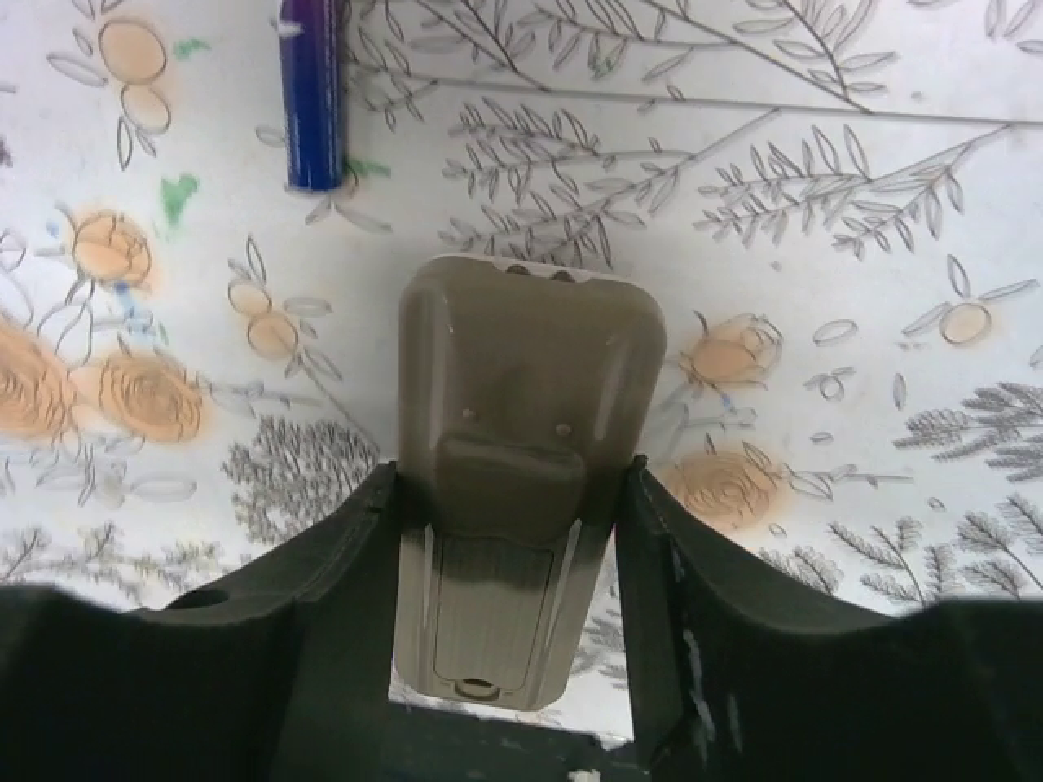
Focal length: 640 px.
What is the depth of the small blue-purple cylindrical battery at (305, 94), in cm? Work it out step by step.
True span ≈ 1.0 cm
Edges: (283, 95), (340, 94)
Span in pixels = √((340 − 283)² + (95 − 94)²) = 57 px
Depth = focal length × true span ÷ span in pixels = 640 × 1.0 ÷ 57 = 11.2 cm
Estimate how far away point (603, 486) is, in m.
0.13
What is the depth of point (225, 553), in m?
0.19
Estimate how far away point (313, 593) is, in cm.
7.6
